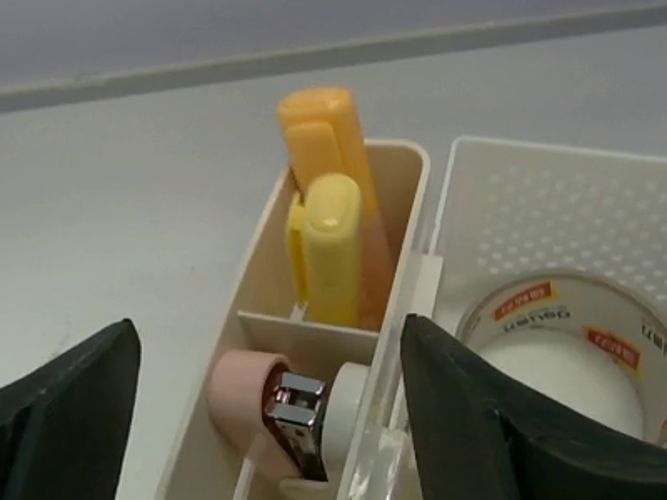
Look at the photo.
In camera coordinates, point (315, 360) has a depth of 188 mm.
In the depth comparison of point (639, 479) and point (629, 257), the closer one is point (639, 479).
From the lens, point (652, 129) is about 383 mm away.
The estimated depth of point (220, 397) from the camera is 178 mm.
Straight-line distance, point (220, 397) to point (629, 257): 175 mm.
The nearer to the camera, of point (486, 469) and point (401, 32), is point (486, 469).
